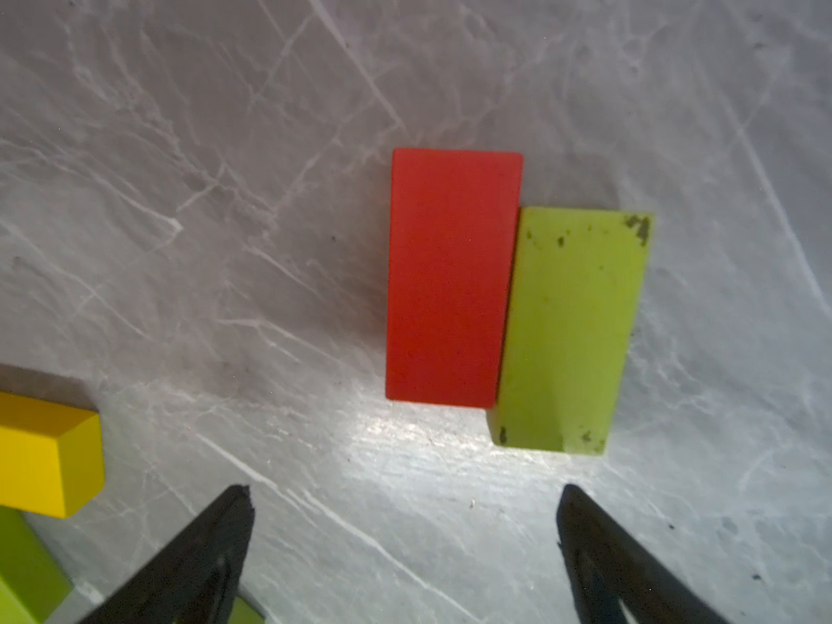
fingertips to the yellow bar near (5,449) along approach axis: 2 cm
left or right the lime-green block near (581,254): Right
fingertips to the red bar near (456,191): 8 cm
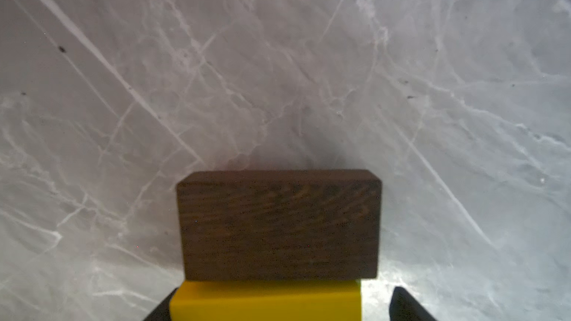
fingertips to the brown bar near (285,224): 4 cm
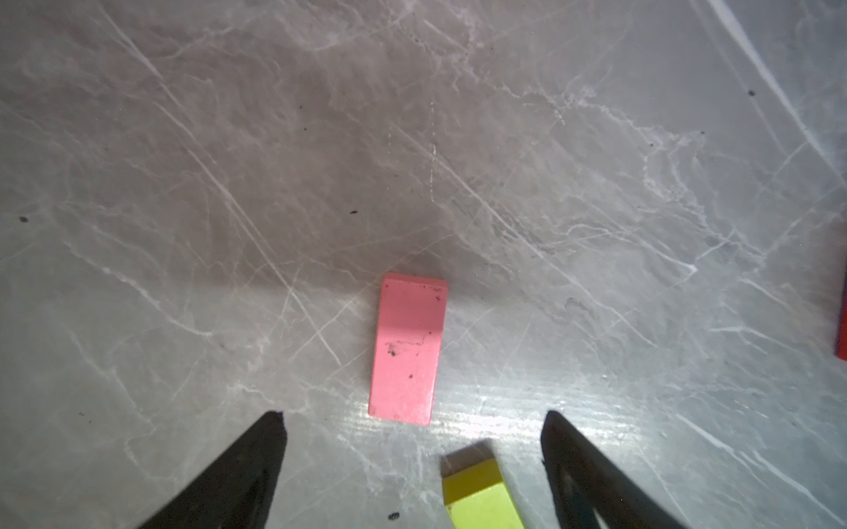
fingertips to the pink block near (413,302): 5 cm
